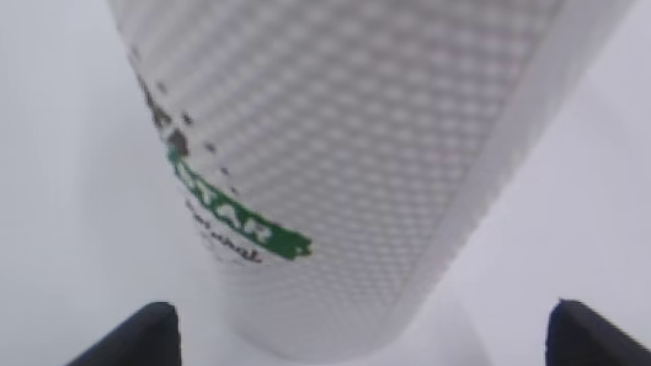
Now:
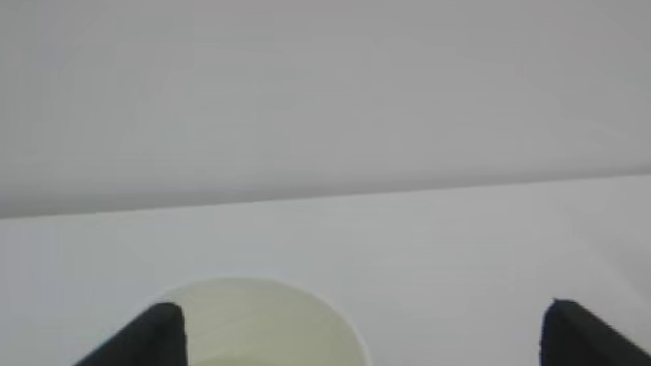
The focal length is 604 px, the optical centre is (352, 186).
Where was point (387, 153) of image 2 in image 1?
out of view
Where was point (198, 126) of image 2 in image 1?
out of view
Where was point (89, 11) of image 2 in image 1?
out of view
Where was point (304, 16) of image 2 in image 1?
out of view
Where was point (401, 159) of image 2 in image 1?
out of view
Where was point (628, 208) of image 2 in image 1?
out of view
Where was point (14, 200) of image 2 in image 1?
out of view
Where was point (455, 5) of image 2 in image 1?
out of view
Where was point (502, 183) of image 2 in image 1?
out of view
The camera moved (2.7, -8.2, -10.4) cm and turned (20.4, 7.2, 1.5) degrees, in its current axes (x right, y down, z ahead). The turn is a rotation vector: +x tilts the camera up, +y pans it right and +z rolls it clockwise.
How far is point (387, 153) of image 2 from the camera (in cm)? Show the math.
In image 1: out of view, so can't triangulate
Depth: about 54.9 cm
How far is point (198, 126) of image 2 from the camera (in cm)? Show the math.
In image 1: out of view, so can't triangulate
Depth: about 47.4 cm
